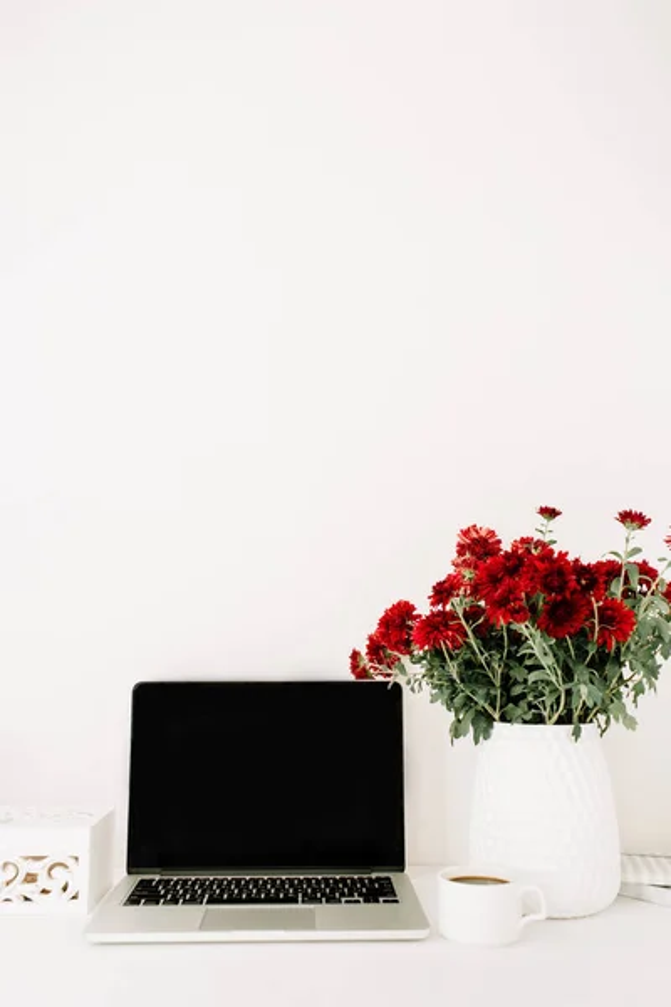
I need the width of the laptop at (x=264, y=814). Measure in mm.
Around 308 millimeters
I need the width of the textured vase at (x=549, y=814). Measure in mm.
Around 156 millimeters
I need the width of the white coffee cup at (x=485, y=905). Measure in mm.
Around 71 millimeters
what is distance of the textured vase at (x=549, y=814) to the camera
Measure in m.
Around 1.466 meters
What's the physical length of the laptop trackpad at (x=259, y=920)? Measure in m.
Around 0.109 meters
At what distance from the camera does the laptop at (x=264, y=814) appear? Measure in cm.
Around 161.8 centimeters
